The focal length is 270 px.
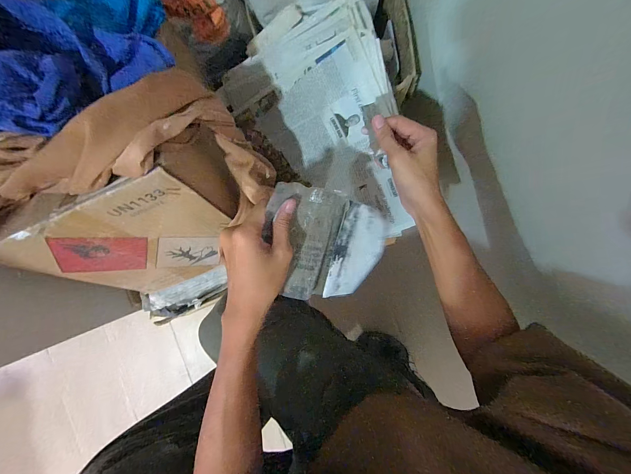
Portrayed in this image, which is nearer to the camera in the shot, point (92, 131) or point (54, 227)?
point (92, 131)

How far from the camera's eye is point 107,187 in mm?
279

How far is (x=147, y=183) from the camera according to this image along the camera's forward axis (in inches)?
11.08

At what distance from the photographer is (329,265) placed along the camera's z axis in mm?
368

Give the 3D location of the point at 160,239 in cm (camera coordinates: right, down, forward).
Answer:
(-21.7, 0.4, 38.1)

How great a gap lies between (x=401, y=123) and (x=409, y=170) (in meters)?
0.059

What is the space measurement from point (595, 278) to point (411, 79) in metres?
0.369

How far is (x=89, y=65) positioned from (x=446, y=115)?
508 mm

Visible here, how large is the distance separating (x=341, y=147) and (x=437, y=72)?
0.692 feet

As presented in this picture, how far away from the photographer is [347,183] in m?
0.474

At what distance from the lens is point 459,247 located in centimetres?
33.2

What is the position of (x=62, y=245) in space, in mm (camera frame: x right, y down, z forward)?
(-305, 10, 329)

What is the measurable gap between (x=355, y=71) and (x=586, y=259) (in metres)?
0.363

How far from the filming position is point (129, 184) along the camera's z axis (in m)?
0.277

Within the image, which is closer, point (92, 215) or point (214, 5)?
point (92, 215)

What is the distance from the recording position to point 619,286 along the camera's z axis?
267 mm

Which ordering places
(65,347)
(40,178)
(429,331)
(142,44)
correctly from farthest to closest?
1. (65,347)
2. (429,331)
3. (142,44)
4. (40,178)

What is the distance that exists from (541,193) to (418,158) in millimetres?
165

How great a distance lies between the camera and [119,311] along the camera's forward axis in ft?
1.758

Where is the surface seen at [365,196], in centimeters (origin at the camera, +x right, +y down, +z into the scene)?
(8.6, -6.9, 46.9)

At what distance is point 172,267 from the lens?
0.457 m

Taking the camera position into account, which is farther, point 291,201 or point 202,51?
point 202,51

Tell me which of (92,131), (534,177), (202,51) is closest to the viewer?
(92,131)
